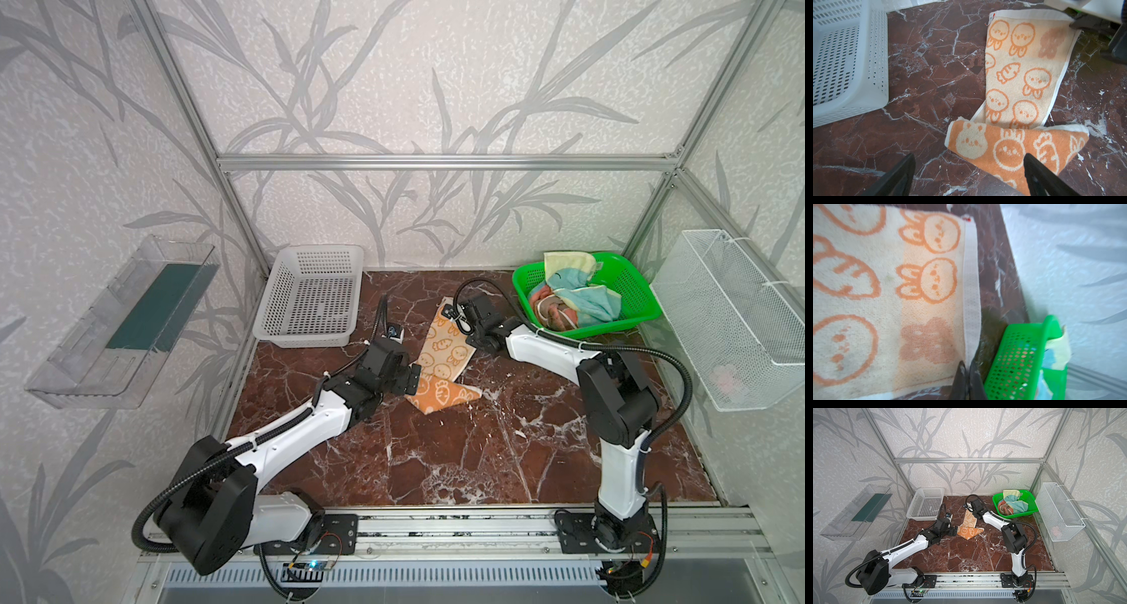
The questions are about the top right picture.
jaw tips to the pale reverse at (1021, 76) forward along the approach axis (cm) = 17.3
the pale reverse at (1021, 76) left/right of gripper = right
